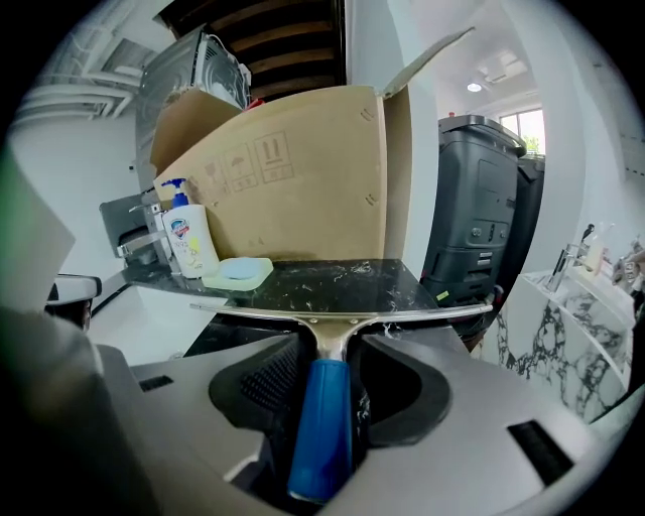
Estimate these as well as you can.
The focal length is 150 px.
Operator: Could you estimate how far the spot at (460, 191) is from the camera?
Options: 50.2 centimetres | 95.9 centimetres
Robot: 50.2 centimetres
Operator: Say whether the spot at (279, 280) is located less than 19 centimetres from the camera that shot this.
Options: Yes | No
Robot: No
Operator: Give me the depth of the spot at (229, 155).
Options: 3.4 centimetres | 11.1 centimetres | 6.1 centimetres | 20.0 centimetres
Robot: 20.0 centimetres
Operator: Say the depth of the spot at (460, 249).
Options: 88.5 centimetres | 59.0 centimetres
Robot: 59.0 centimetres
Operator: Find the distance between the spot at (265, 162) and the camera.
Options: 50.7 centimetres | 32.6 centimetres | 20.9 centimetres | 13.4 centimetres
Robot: 20.9 centimetres
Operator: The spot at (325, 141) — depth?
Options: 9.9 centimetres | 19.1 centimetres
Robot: 19.1 centimetres
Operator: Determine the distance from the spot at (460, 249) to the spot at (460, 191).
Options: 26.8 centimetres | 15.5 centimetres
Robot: 26.8 centimetres
